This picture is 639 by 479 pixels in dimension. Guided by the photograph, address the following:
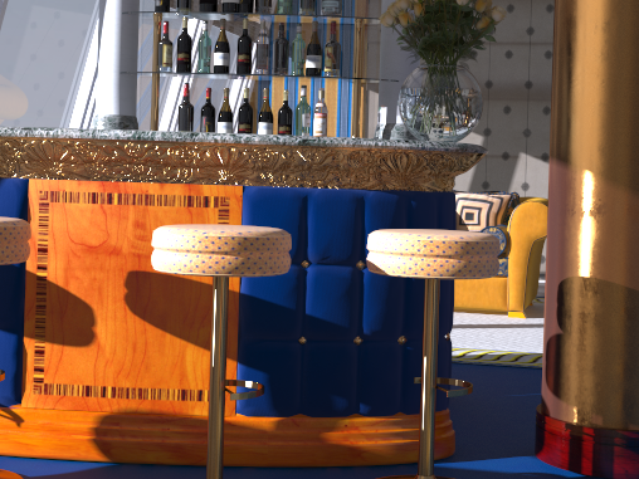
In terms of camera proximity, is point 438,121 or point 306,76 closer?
point 438,121

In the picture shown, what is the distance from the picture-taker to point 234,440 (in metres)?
3.62

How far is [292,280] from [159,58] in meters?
1.62

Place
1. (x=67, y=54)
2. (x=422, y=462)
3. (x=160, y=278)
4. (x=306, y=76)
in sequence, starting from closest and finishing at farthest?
(x=422, y=462)
(x=160, y=278)
(x=306, y=76)
(x=67, y=54)

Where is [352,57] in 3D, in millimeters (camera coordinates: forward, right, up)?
(4885, 147, 805)

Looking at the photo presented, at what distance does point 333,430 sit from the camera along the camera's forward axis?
12.0ft

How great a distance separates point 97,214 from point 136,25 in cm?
158

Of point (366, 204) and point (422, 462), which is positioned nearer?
point (422, 462)

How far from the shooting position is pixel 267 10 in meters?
5.49

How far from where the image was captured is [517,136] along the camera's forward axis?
9810 mm

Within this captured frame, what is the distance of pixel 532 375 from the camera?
217 inches

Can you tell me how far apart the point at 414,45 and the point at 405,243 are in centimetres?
87

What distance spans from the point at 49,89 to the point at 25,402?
26.6 metres

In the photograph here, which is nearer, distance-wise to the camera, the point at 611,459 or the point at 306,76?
the point at 611,459

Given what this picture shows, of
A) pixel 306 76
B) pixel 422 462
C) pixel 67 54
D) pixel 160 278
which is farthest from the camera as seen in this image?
pixel 67 54

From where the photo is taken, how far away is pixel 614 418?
3.54m

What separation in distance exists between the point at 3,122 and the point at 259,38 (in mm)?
24905

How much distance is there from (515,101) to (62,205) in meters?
6.77

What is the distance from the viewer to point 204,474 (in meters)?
3.53

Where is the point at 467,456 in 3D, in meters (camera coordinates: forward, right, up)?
(3.84, 0.51, -0.74)

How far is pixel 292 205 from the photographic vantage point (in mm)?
3593

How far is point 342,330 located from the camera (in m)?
3.64

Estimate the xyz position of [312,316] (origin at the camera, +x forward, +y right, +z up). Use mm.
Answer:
(3617, -21, -246)
